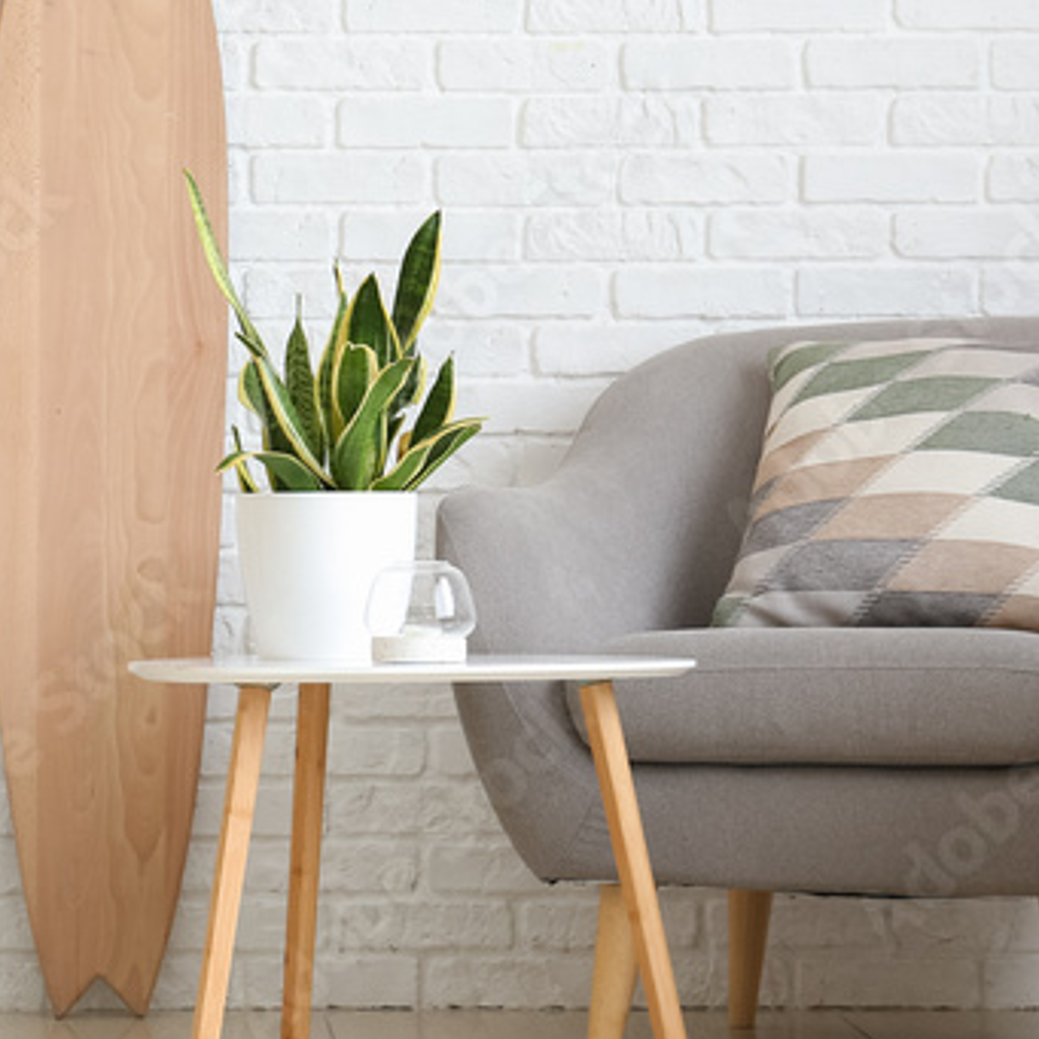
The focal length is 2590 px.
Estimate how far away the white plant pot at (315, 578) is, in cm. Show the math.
Opposite edges: (238, 551), (416, 551)
Actual span ≈ 16.0 cm
Apparent span = 416 − 238 = 178 px
Depth = focal length × actual span / apparent span = 2590 × 16.0 / 178 = 232.8 cm
